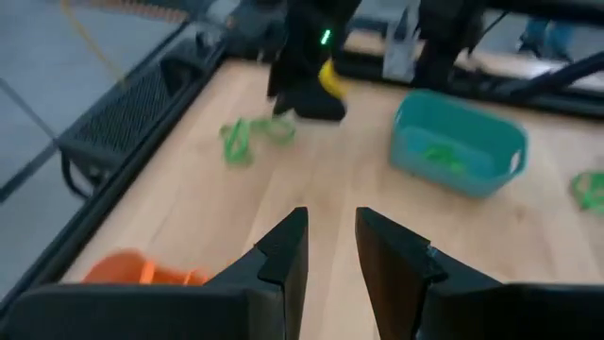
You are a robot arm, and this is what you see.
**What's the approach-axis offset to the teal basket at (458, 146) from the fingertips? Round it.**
32 cm forward.

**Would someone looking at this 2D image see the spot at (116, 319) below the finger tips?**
Yes.

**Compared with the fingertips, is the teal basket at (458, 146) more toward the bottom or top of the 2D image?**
The teal basket at (458, 146) is closer to the top edge than the fingertips.

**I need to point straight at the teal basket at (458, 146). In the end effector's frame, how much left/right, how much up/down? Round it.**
Move 20 cm to the right and 6 cm down.

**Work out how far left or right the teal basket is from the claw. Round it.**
20 cm to the right or so.

